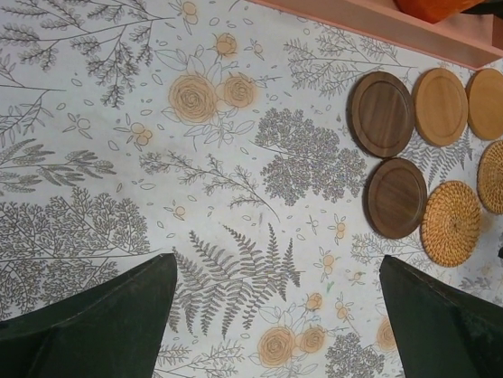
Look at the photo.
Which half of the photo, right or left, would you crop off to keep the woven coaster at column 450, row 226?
left
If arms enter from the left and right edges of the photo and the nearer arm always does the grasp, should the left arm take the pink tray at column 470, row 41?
no
